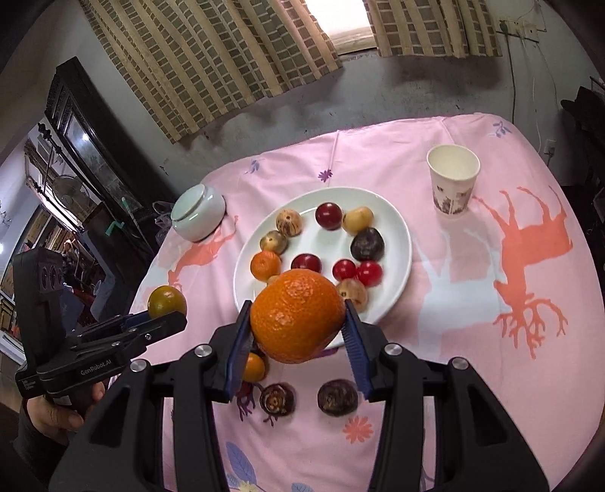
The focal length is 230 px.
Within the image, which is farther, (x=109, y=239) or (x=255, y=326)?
(x=109, y=239)

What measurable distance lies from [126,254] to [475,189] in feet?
7.205

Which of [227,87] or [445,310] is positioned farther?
[227,87]

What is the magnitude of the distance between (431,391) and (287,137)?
1.139 metres

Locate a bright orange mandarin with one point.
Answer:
(297,314)

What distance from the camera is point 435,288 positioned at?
9.53 inches

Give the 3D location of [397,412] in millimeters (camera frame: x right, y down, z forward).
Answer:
(27, 46, 49)

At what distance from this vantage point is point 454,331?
0.202m

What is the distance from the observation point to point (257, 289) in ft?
1.144

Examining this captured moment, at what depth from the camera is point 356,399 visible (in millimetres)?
203

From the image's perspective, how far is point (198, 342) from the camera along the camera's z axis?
345mm

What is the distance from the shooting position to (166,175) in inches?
53.12

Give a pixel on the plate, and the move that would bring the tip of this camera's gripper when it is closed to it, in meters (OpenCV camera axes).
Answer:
(401,242), offset (0.127, -0.042, 0.146)

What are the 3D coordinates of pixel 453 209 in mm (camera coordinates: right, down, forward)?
(208, -51, 262)

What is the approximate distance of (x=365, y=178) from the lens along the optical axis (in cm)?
39.1

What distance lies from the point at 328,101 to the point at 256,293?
2.848 feet

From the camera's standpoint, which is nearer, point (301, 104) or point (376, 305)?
point (376, 305)

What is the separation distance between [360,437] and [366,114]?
1053mm

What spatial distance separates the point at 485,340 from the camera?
6.90 inches
